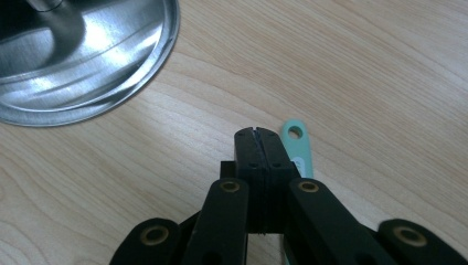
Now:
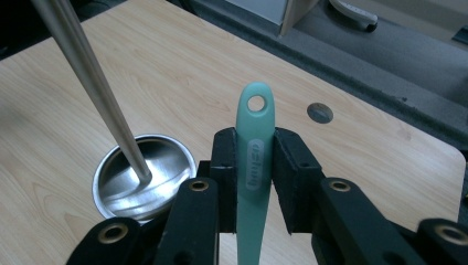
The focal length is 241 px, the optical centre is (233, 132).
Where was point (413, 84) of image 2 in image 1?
out of view
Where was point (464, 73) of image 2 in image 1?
out of view
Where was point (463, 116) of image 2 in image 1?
out of view
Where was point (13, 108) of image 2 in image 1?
out of view
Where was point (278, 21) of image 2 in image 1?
out of view
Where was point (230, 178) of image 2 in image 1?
on the gripper
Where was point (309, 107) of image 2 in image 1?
out of view
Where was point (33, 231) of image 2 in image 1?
out of view
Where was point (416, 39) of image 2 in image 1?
out of view
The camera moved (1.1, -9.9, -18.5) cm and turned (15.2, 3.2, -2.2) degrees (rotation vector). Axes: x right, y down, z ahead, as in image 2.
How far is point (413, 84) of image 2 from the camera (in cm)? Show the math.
Match in image 1: out of view, so can't triangulate
Estimated depth: about 142.2 cm
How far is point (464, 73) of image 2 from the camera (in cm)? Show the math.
Match in image 1: out of view, so can't triangulate
Estimated depth: about 151.4 cm
